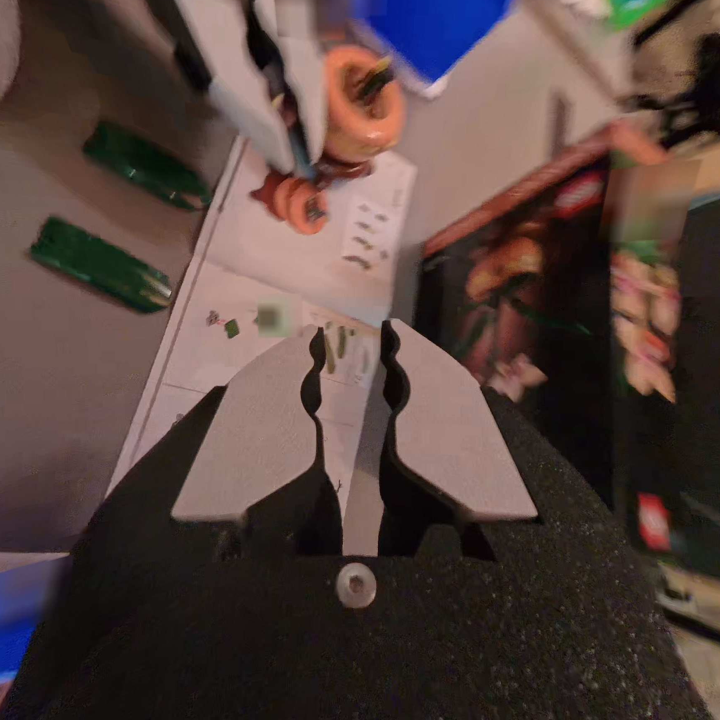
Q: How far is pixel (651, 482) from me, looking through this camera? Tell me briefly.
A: Somewhere near 0.182 m.
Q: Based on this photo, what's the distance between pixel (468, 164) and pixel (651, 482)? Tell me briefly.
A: Approximately 0.397 m.
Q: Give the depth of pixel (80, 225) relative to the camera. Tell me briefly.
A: I'd estimate 0.226 m.
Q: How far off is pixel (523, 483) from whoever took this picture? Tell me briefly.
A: Close to 0.069 m.
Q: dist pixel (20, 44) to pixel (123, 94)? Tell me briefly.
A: Around 0.059 m, point to point.
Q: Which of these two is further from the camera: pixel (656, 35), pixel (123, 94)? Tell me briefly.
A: Pixel (656, 35) is more distant.
